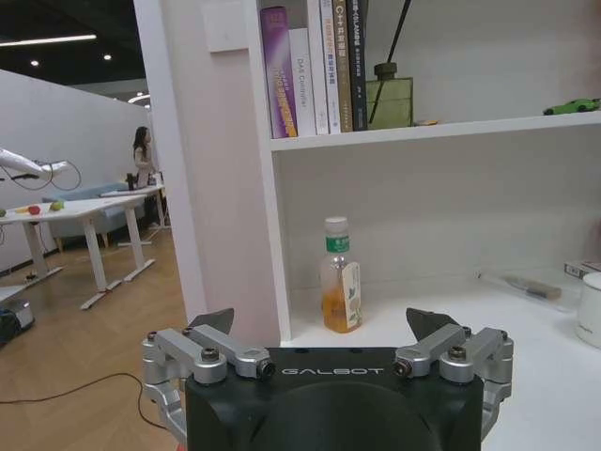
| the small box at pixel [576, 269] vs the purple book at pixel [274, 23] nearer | The purple book. |
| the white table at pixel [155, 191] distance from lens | 4.38m. |
